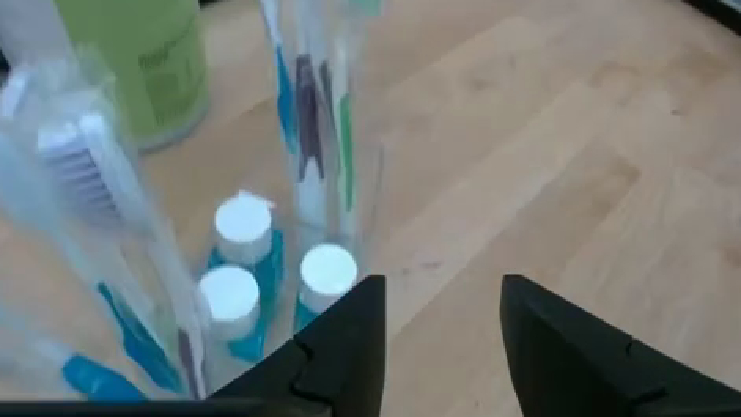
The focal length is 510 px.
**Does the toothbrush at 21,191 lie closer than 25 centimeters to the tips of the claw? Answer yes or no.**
Yes

